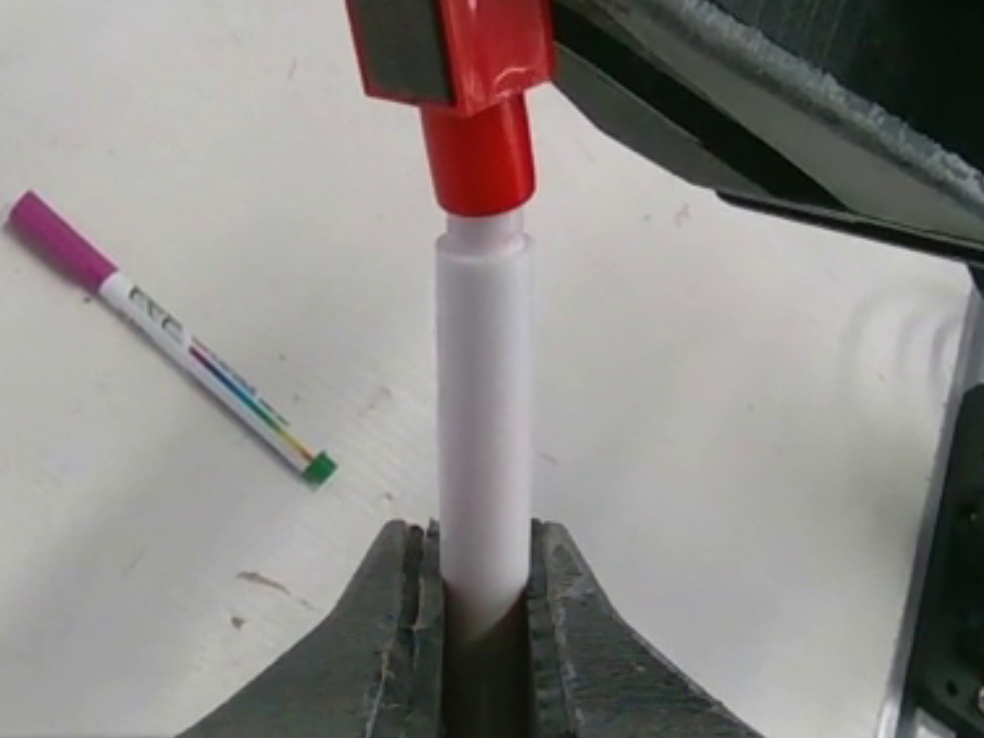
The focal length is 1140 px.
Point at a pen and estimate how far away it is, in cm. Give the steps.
Position in the image: (45, 231)
Edge pixels: (17, 205), (326, 480)
Size in pixels = sqrt((326 - 17)**2 + (480 - 205)**2) = 414 px
Actual size ~ 13.7 cm
Distance = focal length * actual size / size in pixels = 1140 * 13.7 / 414 = 37.7 cm
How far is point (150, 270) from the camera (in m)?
0.397
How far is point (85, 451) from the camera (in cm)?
35.5
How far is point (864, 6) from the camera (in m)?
0.114
